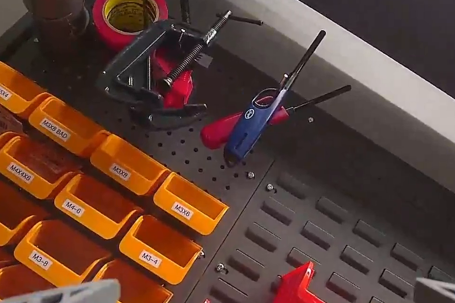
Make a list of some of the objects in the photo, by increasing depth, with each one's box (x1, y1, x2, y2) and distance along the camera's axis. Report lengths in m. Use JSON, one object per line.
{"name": "orange plastic bin", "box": [15, 220, 109, 287], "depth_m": 0.575}
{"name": "blue screwdriver", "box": [224, 30, 326, 166], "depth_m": 0.641}

